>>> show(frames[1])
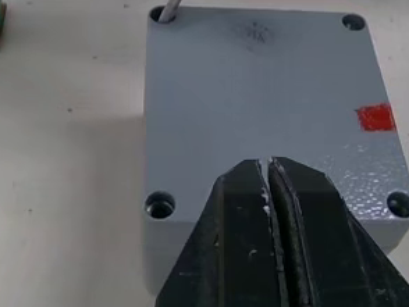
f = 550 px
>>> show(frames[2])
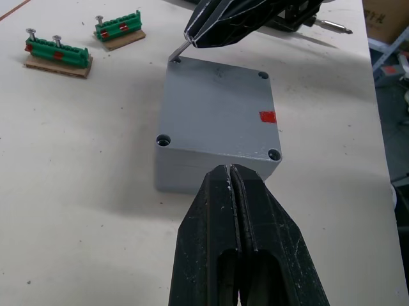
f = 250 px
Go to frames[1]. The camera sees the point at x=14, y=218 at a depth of 193 mm.
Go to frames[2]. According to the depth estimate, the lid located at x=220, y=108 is 154 mm from the camera.
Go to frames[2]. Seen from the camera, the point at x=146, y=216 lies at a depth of 168 mm.
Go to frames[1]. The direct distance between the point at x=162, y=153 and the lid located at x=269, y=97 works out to 36 mm.
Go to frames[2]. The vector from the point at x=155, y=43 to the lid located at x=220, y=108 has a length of 157 mm.
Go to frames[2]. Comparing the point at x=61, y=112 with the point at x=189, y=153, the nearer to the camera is the point at x=189, y=153.
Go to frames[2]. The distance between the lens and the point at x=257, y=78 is 175 mm.
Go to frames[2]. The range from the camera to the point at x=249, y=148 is 143 mm.
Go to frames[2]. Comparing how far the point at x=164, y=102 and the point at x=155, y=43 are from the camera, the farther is the point at x=155, y=43.
